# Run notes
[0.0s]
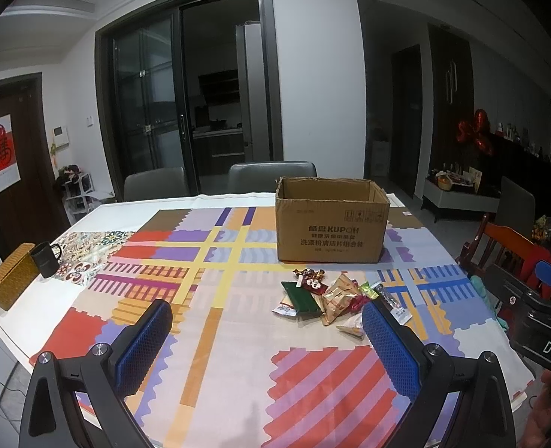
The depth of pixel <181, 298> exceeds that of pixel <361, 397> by 184 mm.
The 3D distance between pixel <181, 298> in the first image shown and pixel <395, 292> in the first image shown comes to 427 mm.
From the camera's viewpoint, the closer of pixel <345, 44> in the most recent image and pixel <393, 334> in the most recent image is pixel <393, 334> in the most recent image.
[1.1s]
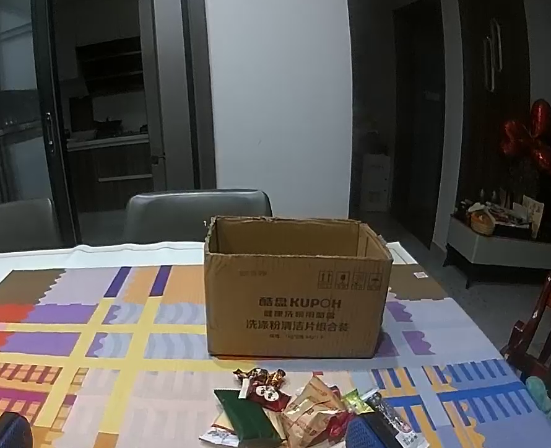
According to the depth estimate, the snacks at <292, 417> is 346 mm from the camera.
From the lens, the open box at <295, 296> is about 455 mm away.
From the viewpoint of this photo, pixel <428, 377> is 462 mm away.
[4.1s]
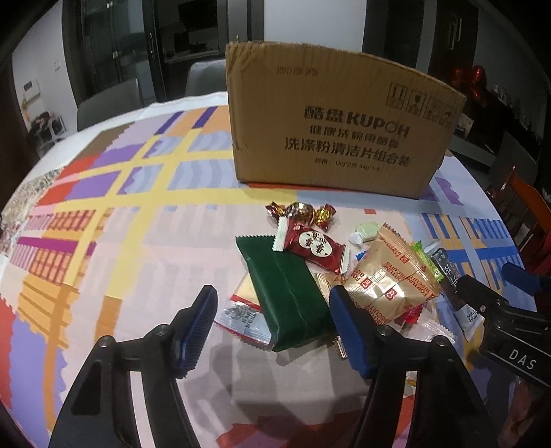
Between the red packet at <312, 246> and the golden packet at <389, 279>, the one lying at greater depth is the red packet.
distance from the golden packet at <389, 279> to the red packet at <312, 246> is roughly 64 mm
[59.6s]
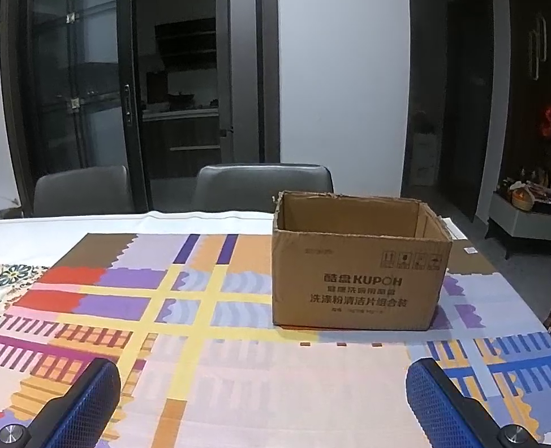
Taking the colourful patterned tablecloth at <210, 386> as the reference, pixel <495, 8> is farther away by 1594 mm.
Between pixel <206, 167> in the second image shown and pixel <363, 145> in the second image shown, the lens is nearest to pixel <206, 167> in the second image shown.
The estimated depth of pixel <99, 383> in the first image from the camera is 42 mm.
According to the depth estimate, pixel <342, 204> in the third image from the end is 1710 mm from the camera.
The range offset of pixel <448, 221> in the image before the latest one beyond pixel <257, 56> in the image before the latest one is 86 mm.
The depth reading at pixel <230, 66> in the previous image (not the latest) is 127 mm.
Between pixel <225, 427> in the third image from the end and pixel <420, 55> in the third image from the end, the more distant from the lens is pixel <420, 55> in the third image from the end.
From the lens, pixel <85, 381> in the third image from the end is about 408 mm away.
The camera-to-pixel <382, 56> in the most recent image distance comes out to 1376 mm.
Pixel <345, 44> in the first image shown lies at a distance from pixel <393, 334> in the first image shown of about 1704 mm.
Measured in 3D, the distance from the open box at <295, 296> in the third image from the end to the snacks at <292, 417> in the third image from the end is 150 mm.
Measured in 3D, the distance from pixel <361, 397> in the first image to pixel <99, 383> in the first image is 313 mm.
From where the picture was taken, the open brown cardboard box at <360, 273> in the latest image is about 425 mm away.
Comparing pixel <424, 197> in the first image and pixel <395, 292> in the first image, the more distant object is pixel <424, 197> in the first image.
